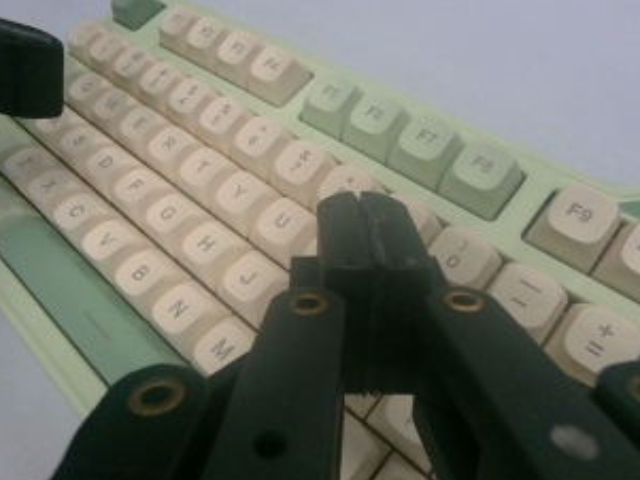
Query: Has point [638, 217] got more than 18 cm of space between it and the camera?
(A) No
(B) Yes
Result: (A)
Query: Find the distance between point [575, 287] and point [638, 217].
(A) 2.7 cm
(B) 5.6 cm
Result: (A)
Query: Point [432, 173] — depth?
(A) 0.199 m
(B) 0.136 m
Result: (B)
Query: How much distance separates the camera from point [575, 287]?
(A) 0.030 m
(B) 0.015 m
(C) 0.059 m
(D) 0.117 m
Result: (D)
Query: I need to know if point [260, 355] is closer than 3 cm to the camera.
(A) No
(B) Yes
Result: (A)
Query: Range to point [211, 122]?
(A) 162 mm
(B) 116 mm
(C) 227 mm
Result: (A)
